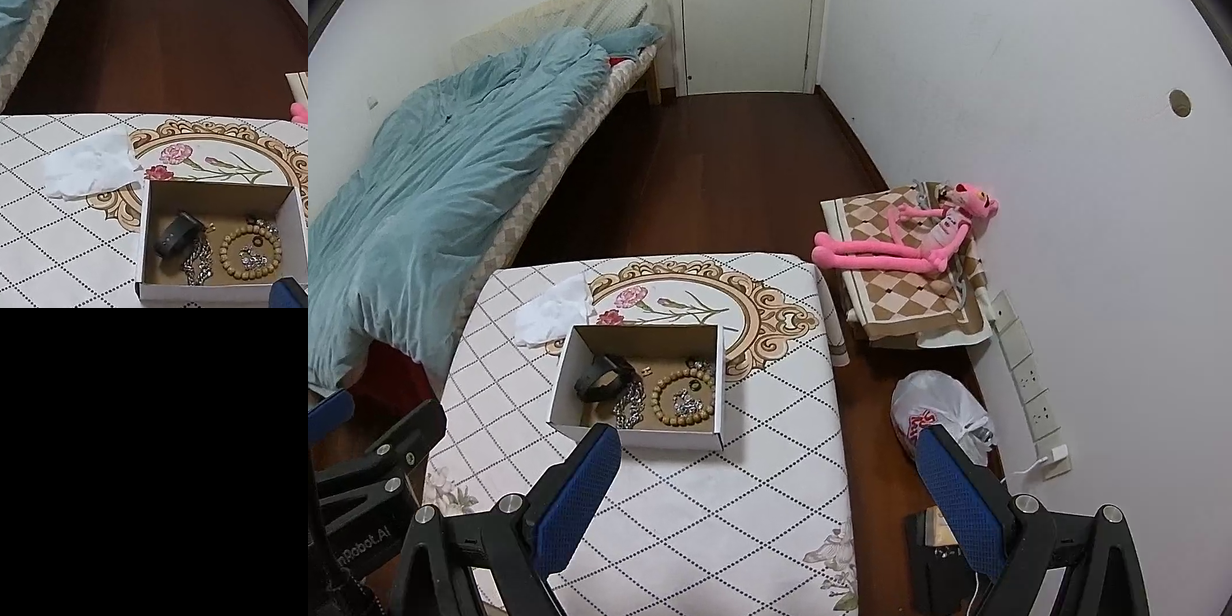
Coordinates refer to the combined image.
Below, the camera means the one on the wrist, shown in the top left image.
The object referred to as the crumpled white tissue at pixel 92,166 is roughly 13 centimetres long.
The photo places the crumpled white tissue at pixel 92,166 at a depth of 46 centimetres.
